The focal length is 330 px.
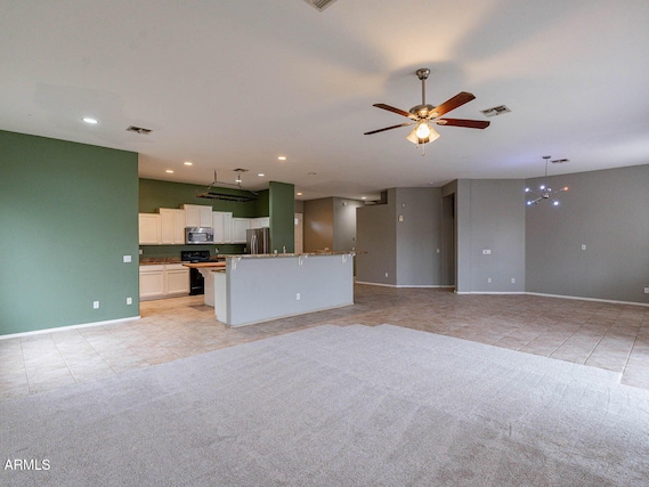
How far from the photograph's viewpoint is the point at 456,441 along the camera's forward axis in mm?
2147

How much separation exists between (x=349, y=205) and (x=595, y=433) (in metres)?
10.8

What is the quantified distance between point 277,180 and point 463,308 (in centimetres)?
538

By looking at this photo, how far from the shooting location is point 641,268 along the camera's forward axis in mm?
6847

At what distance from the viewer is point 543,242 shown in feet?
26.9

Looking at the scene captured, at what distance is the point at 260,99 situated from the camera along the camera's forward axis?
12.3ft

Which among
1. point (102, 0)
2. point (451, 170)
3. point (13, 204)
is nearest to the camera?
point (102, 0)

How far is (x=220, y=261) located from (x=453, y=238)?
6.61m

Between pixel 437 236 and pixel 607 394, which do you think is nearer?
pixel 607 394

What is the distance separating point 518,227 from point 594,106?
516 cm

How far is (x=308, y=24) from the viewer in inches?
96.5

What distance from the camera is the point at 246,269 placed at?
5.47 metres

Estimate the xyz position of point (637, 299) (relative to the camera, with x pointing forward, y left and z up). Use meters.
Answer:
(6.93, -6.76, -1.21)

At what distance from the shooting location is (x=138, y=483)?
5.95 ft

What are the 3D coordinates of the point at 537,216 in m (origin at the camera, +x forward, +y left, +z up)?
(8.28, -5.46, 0.70)

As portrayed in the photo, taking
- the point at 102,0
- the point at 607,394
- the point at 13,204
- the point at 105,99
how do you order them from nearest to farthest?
the point at 102,0 < the point at 607,394 < the point at 105,99 < the point at 13,204

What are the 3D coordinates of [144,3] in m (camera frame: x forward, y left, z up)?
(2.25, 1.21, 1.62)

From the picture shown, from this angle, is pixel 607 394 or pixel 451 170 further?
pixel 451 170

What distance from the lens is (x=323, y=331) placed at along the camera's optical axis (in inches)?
194

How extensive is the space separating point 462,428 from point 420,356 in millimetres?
1476

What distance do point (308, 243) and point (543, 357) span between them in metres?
9.74

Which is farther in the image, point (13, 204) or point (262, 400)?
point (13, 204)

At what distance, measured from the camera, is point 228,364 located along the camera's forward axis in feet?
11.8
